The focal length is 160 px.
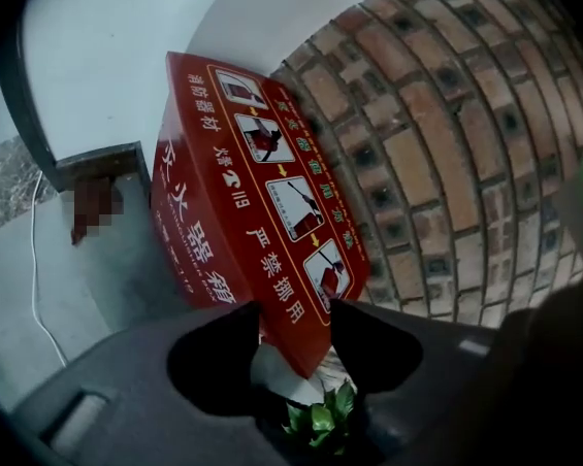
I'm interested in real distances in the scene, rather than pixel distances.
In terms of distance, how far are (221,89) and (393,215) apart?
11.71 inches

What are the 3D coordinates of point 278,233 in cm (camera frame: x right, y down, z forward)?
(-1.1, 0.0, 13.0)

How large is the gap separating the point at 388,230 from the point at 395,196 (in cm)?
6.1

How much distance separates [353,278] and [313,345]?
96 mm

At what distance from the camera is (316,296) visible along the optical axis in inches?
5.50

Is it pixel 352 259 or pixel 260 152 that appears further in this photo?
pixel 352 259

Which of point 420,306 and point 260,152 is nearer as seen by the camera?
point 260,152

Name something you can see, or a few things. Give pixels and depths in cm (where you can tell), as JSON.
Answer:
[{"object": "grey floor", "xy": [8, 328]}, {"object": "small plant", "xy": [322, 421]}, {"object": "thin white cable", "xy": [34, 270]}, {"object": "red fire extinguisher box", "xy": [246, 205], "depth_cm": 11.6}, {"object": "brick wall", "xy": [451, 142]}]

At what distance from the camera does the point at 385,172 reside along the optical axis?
21.0cm

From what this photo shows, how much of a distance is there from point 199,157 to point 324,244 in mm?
142

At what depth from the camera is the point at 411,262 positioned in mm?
238

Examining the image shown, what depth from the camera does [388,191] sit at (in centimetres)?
21.9

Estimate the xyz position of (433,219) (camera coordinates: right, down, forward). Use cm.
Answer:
(22.3, -2.0, 19.2)

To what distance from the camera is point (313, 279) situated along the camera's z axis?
0.469ft

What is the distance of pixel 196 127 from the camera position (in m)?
0.100

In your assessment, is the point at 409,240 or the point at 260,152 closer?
the point at 260,152

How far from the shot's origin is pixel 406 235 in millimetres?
228

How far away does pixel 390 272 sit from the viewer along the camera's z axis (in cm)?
26.9
